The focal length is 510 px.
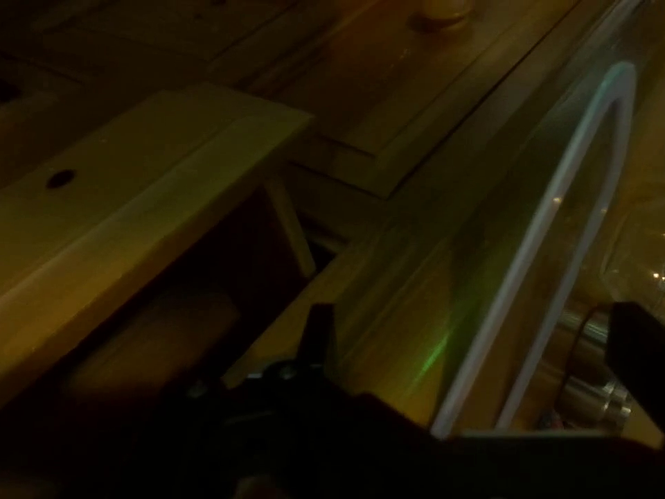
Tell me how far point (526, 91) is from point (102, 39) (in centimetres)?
48.2

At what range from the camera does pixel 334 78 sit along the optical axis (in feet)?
1.328

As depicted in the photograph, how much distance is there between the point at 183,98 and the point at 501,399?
212 mm

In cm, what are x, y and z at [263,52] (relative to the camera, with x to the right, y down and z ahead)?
(-6.2, -17.9, 47.0)

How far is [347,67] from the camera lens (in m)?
0.411

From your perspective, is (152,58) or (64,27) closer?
(152,58)

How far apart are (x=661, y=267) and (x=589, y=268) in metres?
0.047

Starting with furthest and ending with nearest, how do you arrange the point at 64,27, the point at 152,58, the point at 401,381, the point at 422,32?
the point at 64,27 → the point at 152,58 → the point at 422,32 → the point at 401,381

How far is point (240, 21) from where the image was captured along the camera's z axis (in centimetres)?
53.8

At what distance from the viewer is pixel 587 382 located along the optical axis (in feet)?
1.258

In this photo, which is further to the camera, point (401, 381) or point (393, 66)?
point (393, 66)

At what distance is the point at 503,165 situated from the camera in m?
0.232

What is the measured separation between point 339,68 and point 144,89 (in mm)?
187

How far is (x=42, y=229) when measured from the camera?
20.8 centimetres

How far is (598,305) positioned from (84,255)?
0.331m

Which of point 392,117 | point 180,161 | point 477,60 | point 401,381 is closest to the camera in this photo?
point 401,381

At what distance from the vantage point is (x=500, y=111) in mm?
336

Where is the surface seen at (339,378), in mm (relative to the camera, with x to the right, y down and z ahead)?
(3, 43, 170)

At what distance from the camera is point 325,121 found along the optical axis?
1.206 feet

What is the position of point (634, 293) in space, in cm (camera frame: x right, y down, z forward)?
(19.8, 2.9, 31.8)

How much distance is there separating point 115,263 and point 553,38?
13.99 inches

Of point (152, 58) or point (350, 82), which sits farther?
point (152, 58)

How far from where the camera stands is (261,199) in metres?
0.254
